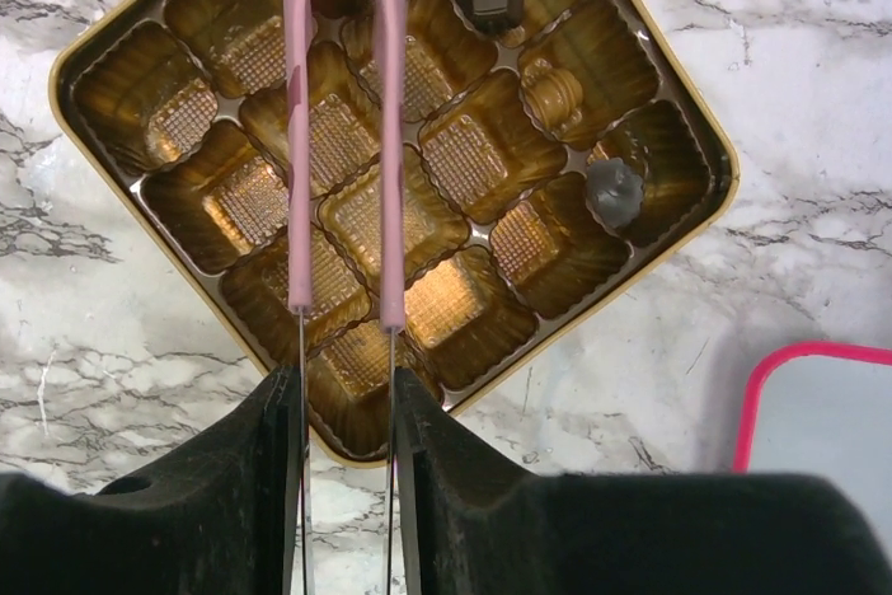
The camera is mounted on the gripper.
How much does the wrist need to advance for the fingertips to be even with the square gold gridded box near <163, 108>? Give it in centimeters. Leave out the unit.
13.1
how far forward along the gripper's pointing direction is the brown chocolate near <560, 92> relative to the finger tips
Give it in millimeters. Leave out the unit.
124
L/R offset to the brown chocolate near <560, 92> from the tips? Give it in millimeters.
right 82
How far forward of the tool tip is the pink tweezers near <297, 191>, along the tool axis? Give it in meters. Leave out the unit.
0.031
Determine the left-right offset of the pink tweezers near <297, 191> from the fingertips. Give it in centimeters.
left 1.2
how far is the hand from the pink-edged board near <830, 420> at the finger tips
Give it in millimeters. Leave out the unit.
211
